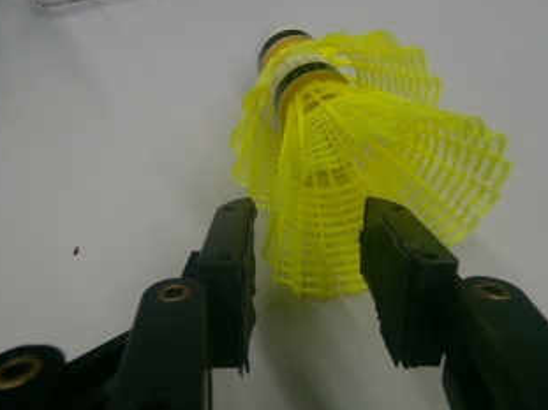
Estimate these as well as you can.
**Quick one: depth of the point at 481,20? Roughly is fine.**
20 centimetres

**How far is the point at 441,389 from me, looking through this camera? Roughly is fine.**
11 centimetres

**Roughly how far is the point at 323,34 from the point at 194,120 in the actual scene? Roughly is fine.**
8 centimetres

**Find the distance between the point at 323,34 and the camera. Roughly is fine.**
19 centimetres

